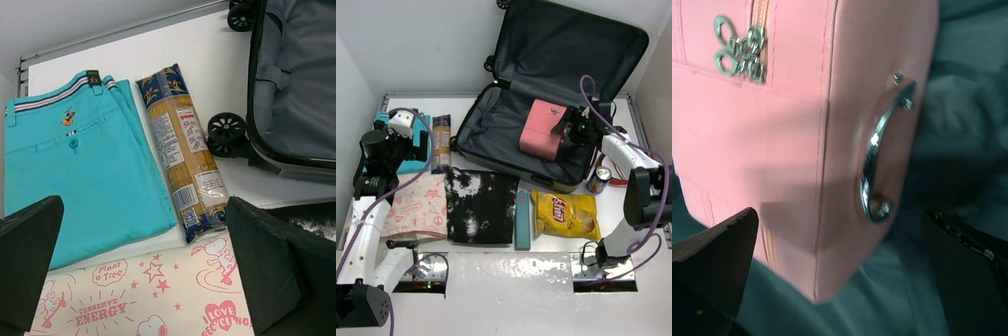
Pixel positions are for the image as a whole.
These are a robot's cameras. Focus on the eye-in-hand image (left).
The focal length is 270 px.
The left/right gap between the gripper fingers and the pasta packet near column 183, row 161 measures 4.8 cm right.
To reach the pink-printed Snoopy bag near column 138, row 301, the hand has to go left.
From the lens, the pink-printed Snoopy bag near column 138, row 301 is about 31.8 cm away.
